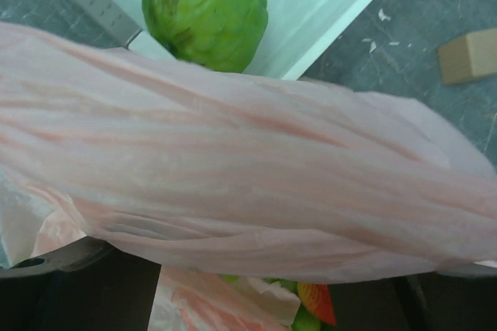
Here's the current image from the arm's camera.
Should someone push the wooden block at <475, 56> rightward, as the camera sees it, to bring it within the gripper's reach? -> no
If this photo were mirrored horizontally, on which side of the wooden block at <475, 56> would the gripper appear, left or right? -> right
